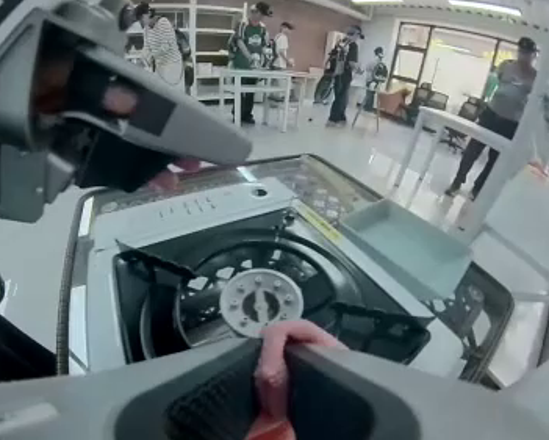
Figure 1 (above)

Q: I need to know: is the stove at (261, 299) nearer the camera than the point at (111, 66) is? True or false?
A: False.
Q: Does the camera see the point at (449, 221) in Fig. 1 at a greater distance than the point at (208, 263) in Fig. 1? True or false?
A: True.
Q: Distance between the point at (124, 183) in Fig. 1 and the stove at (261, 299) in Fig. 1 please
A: About 14.3 cm.
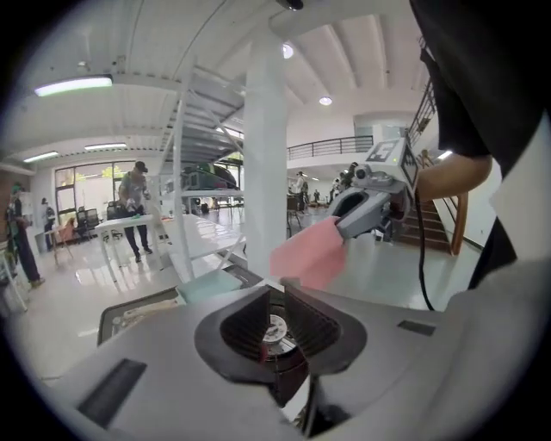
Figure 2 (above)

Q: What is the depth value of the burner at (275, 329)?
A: About 22.3 cm.
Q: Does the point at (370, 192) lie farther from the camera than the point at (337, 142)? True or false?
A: False.
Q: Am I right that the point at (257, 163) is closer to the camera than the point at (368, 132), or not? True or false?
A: True.
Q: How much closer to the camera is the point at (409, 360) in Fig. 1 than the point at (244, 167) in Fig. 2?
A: 70.8 cm.
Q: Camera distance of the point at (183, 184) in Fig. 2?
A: About 102.0 cm.
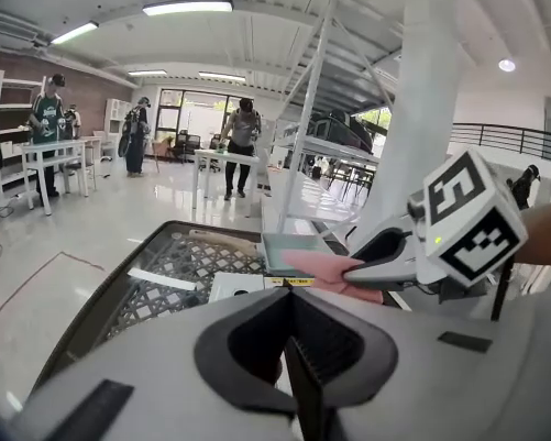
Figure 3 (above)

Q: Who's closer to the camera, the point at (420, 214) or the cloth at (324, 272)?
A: The point at (420, 214).
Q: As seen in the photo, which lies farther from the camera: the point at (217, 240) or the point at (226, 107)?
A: The point at (226, 107).
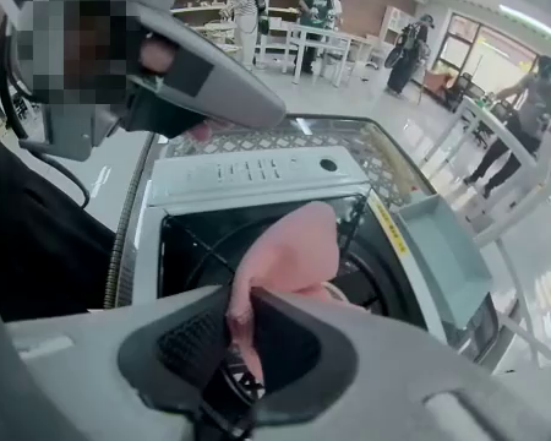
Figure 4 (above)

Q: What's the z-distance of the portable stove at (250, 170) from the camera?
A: About 19.3 cm.
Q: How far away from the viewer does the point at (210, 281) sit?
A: About 13.0 cm.
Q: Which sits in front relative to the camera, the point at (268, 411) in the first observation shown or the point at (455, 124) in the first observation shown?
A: The point at (268, 411) in the first observation shown.
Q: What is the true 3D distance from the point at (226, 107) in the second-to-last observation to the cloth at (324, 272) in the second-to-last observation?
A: About 539.8 cm.
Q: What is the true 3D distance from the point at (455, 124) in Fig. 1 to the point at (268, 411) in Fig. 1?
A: About 216.7 cm.
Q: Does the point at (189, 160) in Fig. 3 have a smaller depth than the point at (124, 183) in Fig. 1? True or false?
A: False.
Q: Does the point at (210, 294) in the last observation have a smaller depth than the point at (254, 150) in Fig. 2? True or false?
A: True.
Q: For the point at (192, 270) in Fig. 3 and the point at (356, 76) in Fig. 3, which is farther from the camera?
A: The point at (356, 76) in Fig. 3.
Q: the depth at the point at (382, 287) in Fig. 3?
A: About 15.7 cm.
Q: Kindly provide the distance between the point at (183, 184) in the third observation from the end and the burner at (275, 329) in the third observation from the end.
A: About 130.6 cm.
